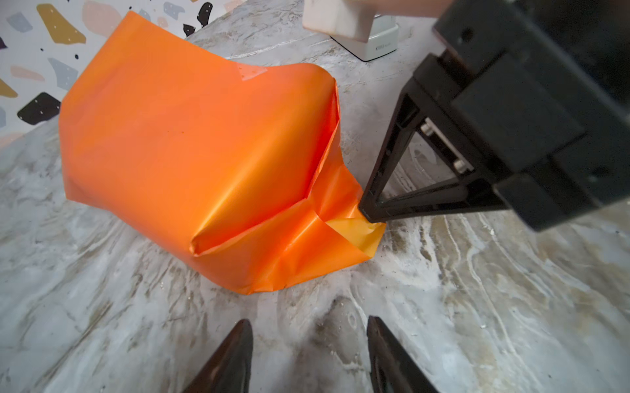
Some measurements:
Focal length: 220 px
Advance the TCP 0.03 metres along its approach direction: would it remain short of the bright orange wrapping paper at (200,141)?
yes
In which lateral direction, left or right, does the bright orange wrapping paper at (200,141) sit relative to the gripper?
left
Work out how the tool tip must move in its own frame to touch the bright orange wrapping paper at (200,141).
left by 0.064 metres, up by 0.062 metres, forward by 0.066 metres
